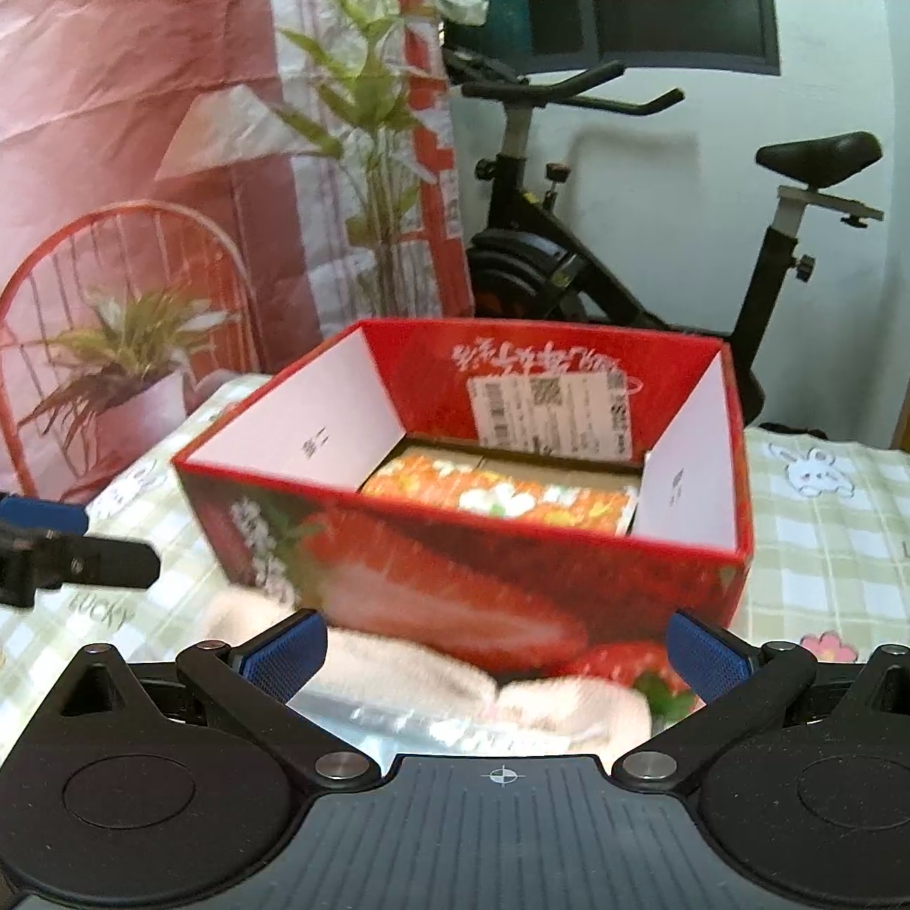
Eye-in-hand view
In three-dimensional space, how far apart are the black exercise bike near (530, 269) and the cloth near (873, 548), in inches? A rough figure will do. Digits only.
37

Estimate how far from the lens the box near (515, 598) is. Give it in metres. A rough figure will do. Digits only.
0.23

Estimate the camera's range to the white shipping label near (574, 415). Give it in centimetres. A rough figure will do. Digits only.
42

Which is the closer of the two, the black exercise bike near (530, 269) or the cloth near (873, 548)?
cloth

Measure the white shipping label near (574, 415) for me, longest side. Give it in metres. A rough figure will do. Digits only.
0.13

